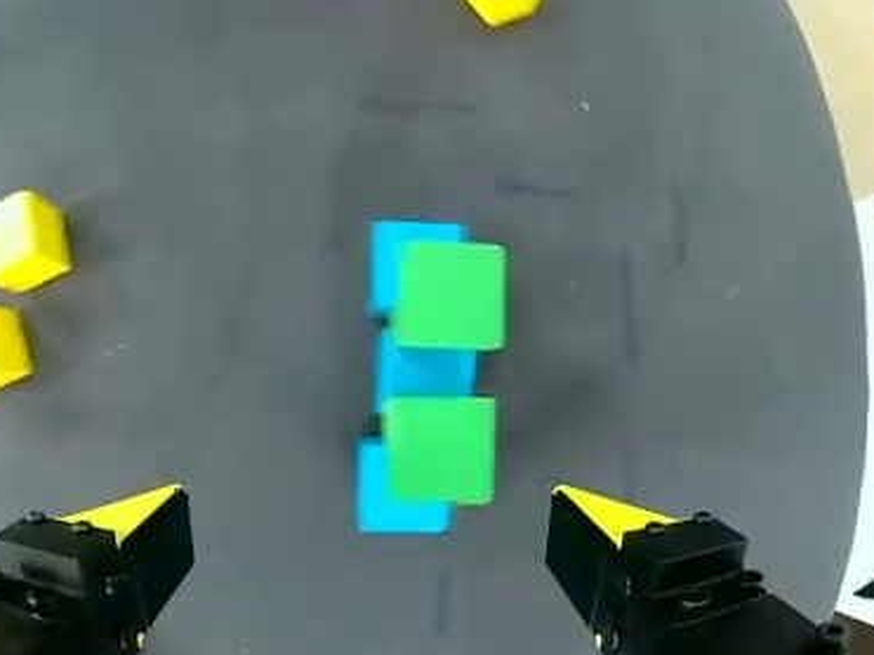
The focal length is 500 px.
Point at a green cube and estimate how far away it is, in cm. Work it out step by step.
Location: (437, 437)
Endpoints: (386, 448), (492, 451)
Span in the image = √((492 − 386)² + (451 − 448)²) = 106 px
Physical span ≈ 3.0 cm
Distance from the camera = focal length × physical span ÷ span in the image = 500 × 3.0 ÷ 106 = 14.2 cm
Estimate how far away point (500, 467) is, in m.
0.194
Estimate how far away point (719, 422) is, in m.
0.202
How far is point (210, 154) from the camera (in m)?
0.198
